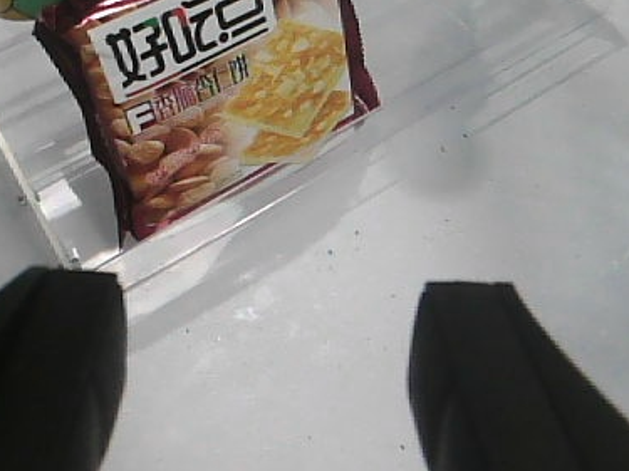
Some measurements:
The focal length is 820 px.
Give the 3D distance separating point column 378, row 324 and point column 529, row 207. No need to be exact. -> 10 cm
Depth to point column 77, row 237, please. No need to be exact. -> 40 cm
Depth to point column 378, row 324, please. No need to be exact. -> 38 cm
